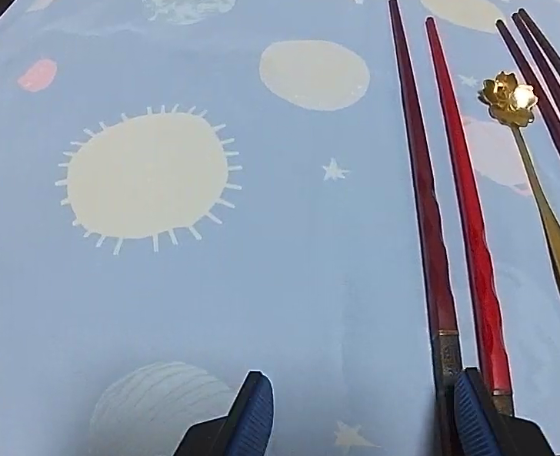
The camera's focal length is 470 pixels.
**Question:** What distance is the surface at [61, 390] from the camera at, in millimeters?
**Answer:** Roughly 125 mm

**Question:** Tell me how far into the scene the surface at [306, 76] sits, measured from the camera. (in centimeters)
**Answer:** Roughly 20.1 cm

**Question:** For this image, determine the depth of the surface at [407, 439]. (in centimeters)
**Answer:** Roughly 11.8 cm

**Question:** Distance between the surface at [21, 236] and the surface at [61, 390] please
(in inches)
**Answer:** Roughly 2.3 in

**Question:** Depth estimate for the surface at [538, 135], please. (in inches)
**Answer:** Roughly 7.4 in

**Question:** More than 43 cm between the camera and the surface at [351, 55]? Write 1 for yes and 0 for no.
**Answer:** 0

